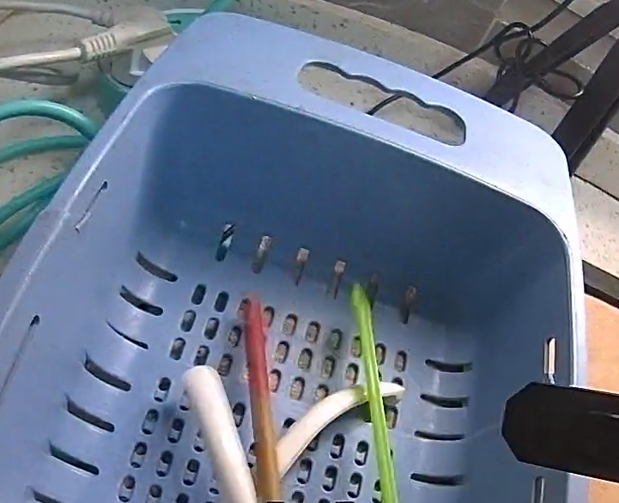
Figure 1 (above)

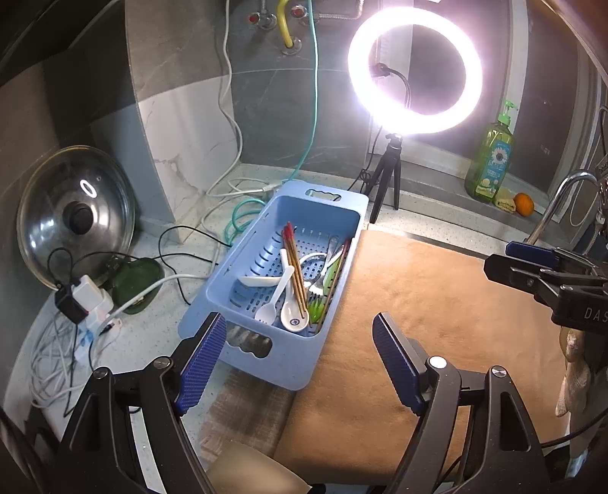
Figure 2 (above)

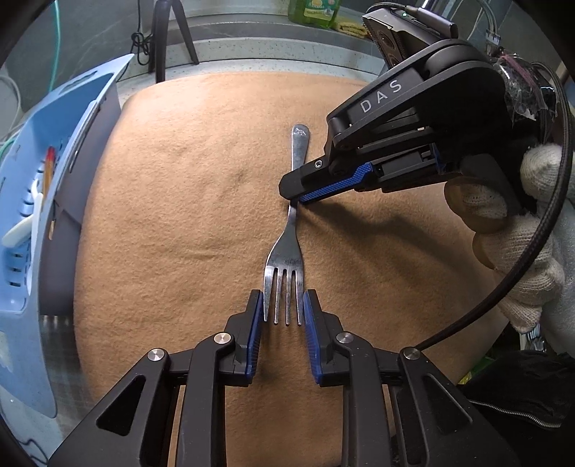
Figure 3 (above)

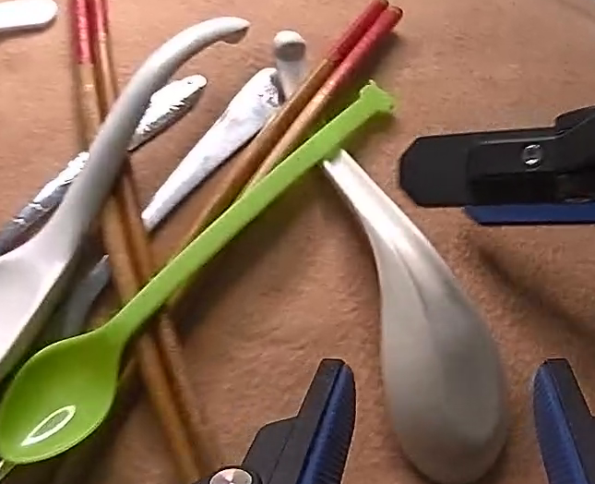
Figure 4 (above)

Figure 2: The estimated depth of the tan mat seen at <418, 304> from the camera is 33 centimetres.
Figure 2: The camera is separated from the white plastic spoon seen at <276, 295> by 36 centimetres.
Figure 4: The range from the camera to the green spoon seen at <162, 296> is 16 centimetres.
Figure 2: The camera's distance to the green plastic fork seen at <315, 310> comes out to 35 centimetres.
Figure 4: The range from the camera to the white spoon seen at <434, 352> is 15 centimetres.
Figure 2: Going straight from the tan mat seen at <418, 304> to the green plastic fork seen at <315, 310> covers 17 centimetres.
